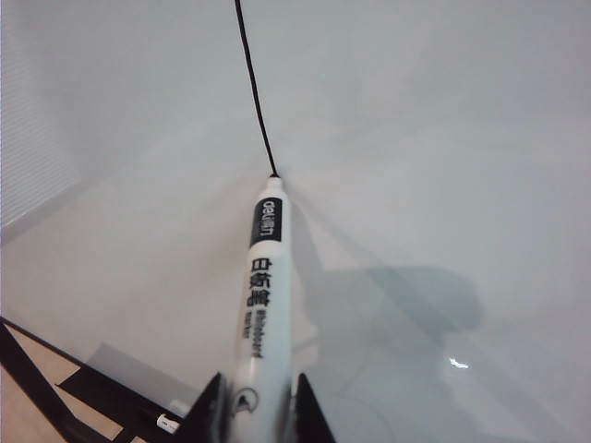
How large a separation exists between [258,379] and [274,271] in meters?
0.040

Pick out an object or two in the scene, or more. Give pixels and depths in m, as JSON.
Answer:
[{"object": "marker pen", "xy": [263, 278], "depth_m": 0.125}]

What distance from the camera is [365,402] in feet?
0.856

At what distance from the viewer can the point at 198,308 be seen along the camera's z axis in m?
0.309

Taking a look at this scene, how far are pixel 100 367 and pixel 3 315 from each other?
175mm

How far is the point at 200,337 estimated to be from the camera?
0.329 meters

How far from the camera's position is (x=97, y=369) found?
1.663 feet

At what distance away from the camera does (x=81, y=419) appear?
36.08 inches

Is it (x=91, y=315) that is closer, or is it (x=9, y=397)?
(x=91, y=315)

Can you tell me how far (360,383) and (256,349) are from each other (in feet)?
0.564

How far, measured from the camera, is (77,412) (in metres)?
0.923

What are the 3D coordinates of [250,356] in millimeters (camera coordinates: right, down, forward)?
(-12, 33, 101)

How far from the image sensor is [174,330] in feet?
1.134

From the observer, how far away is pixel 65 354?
543 mm

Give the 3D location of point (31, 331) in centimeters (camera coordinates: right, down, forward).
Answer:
(-34.6, 14.4, 54.1)

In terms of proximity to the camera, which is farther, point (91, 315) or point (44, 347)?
point (44, 347)

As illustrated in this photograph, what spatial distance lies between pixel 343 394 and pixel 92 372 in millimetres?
411

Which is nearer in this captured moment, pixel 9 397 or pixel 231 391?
pixel 231 391
